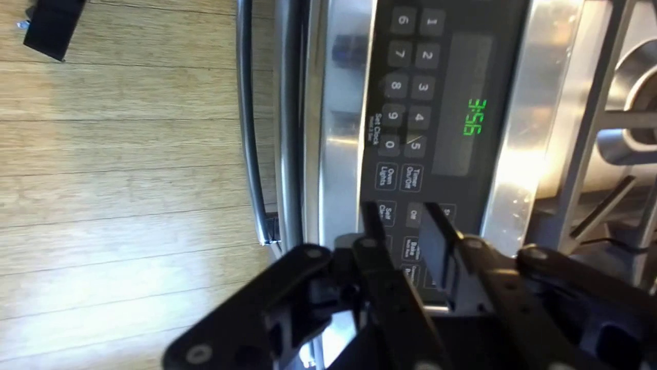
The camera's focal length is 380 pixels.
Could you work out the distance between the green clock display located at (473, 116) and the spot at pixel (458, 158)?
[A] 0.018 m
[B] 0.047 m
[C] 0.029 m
[C]
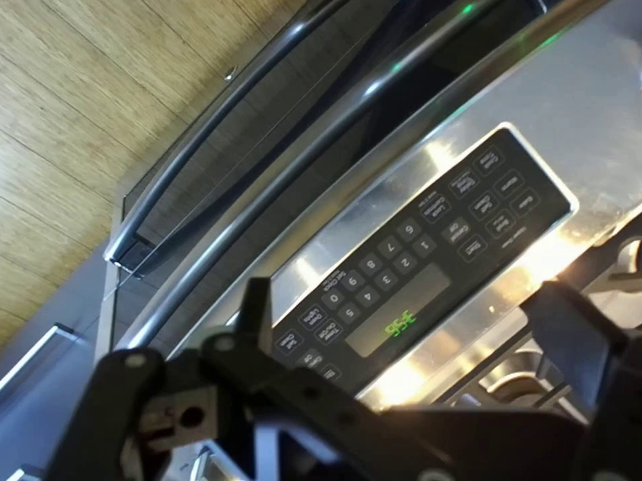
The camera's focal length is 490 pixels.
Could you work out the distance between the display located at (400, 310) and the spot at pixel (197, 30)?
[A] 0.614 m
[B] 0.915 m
[B]
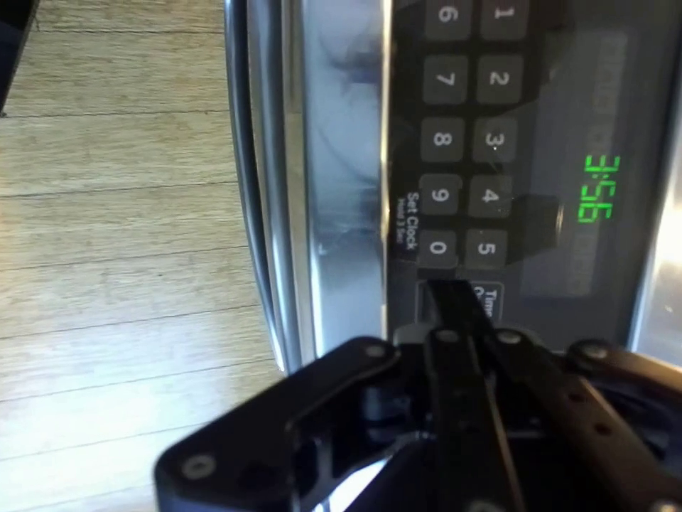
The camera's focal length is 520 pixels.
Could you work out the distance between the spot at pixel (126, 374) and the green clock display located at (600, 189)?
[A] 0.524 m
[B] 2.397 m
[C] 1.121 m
[C]
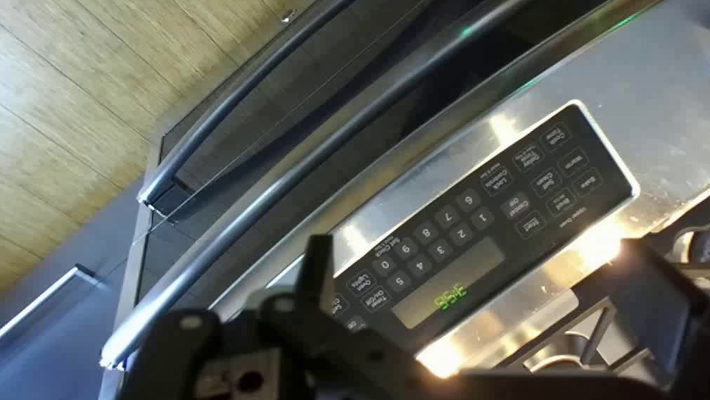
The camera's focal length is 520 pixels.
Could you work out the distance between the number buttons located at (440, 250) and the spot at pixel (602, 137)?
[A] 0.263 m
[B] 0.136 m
[B]
